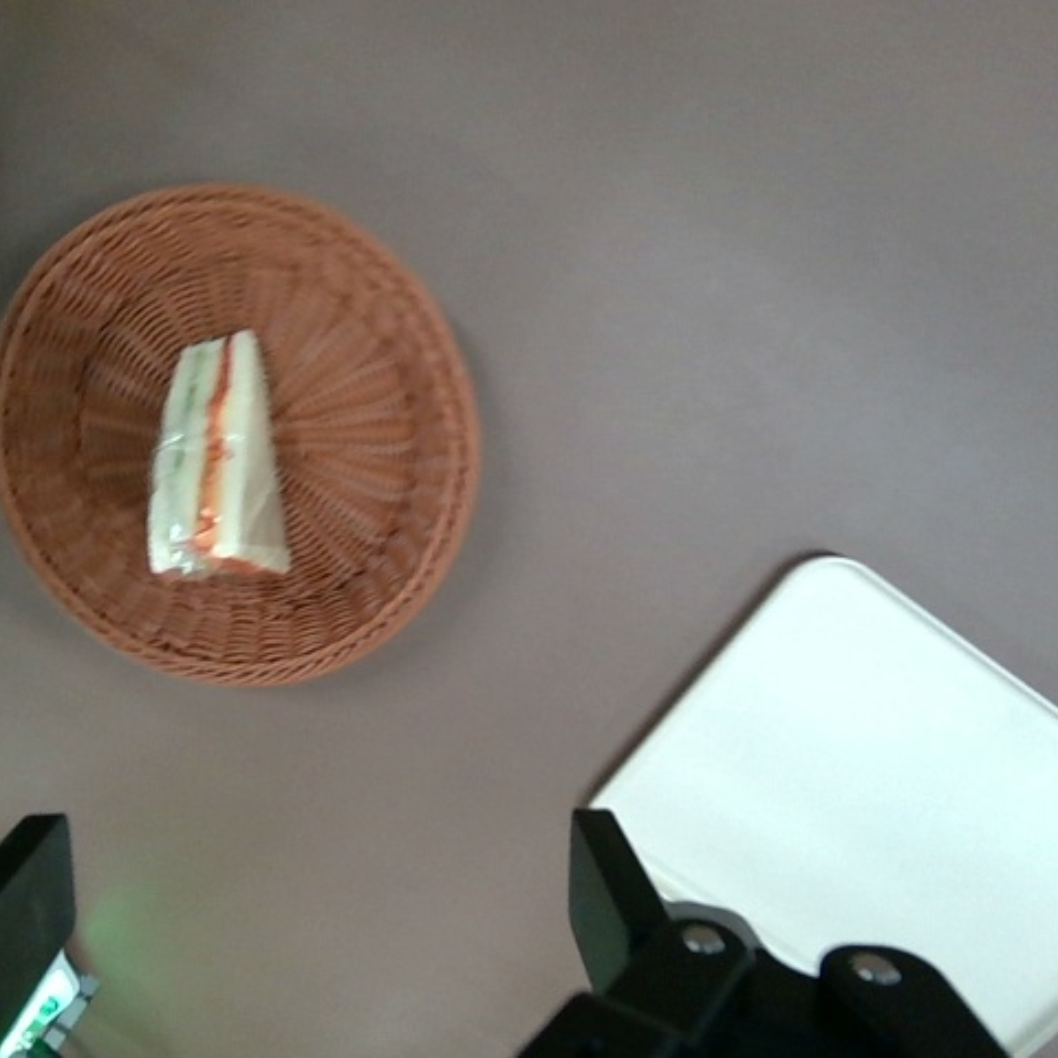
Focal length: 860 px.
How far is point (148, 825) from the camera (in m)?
0.633
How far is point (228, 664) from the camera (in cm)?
53.9
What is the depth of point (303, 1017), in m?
0.668
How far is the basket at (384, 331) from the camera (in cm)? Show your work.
True size ≈ 29.2 cm
Edge pixels: (231, 186), (231, 684)
Size in the image = 684 - 186 = 498 px
Depth = focal length · true size / size in the image = 860 · 29.2 / 498 = 50.4 cm
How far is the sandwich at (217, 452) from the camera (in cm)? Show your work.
True size ≈ 6.8 cm
Edge pixels: (152, 456), (273, 450)
Size in the image = √((273 - 152)² + (456 - 450)²) = 121 px
Depth = focal length · true size / size in the image = 860 · 6.8 / 121 = 48.3 cm
